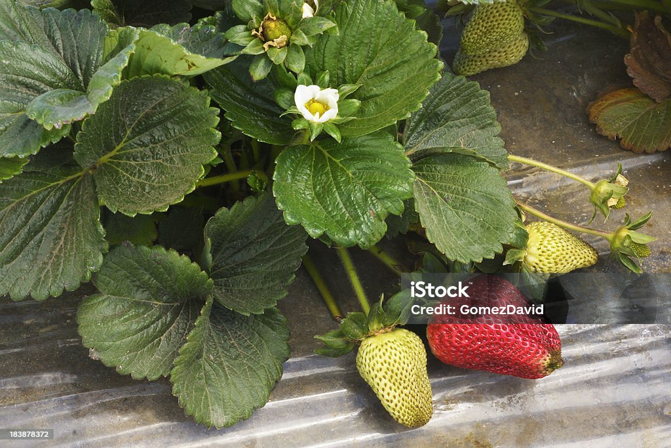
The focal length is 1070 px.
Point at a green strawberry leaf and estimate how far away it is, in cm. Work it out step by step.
Location: (148, 143)
Edges: (97, 192), (204, 92)
Size in the image = √((204 - 97)² + (192 - 92)²) = 146 px
Real size ≈ 5.2 cm
Depth = focal length · real size / size in the image = 1070 · 5.2 / 146 = 38.1 cm
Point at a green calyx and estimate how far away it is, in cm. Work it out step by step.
Location: (366, 325)
Edges: (315, 353), (413, 300)
Size in the image = √((413 - 315)² + (353 - 300)²) = 111 px
Real size ≈ 4.3 cm
Depth = focal length · real size / size in the image = 1070 · 4.3 / 111 = 41.5 cm
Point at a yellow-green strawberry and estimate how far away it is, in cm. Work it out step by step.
Location: (398, 374)
Edges: (379, 334), (421, 425)
Size in the image = √((421 - 379)² + (425 - 334)²) = 100 px
Real size ≈ 3.9 cm
Depth = focal length · real size / size in the image = 1070 · 3.9 / 100 = 41.7 cm
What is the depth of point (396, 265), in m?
0.455
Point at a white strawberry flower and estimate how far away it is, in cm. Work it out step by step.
Location: (316, 103)
Edges: (294, 94), (337, 110)
Size in the image = √((337 - 294)² + (110 - 94)²) = 46 px
Real size ≈ 1.6 cm
Depth = focal length · real size / size in the image = 1070 · 1.6 / 46 = 37.2 cm
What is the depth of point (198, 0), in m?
0.436
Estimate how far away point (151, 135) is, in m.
0.381
